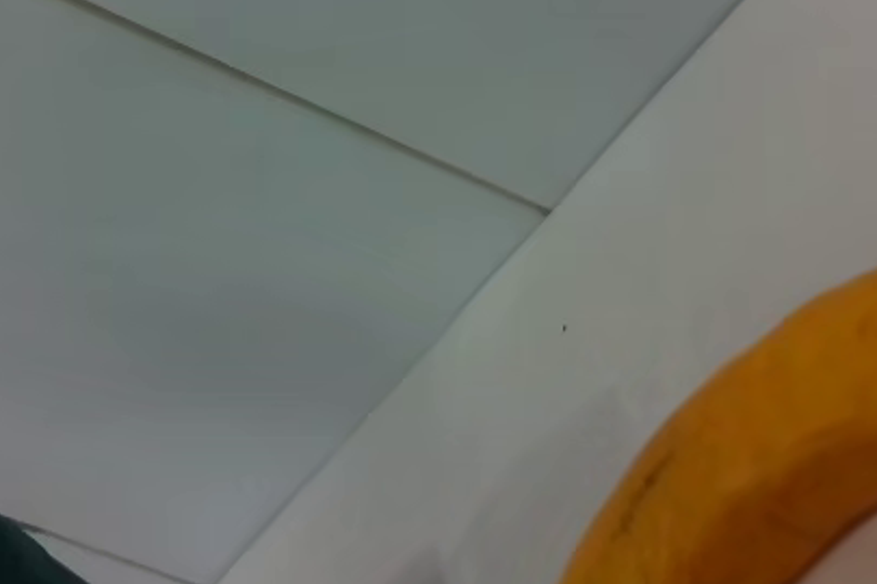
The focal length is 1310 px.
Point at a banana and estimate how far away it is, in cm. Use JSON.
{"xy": [865, 396], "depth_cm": 24.9}
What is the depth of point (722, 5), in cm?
43.7
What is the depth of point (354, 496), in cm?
59.2
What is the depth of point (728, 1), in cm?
43.5
